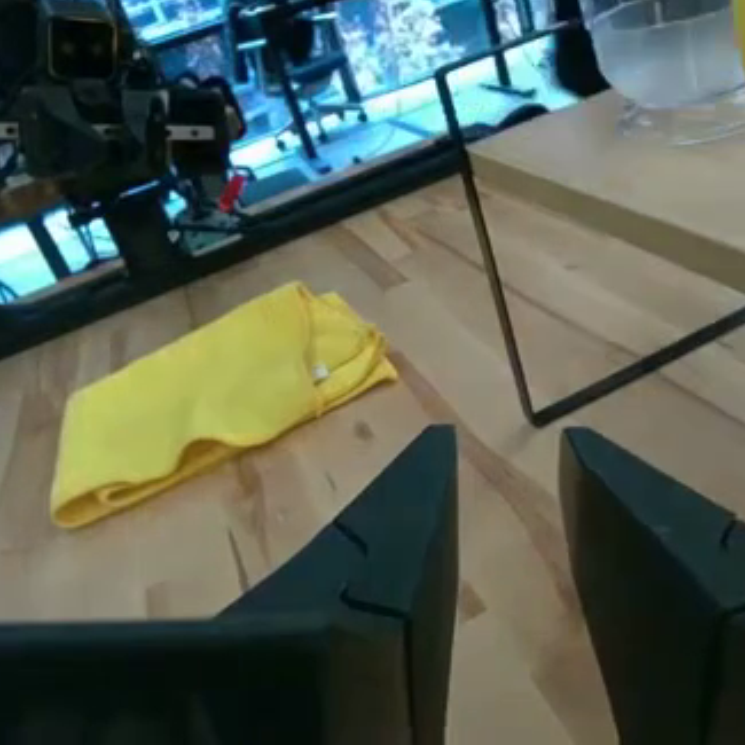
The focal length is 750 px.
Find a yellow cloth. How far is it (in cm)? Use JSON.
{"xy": [207, 400], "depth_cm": 46.5}
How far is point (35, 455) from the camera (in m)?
0.502
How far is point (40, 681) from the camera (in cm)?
3.4
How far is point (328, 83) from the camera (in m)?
4.777
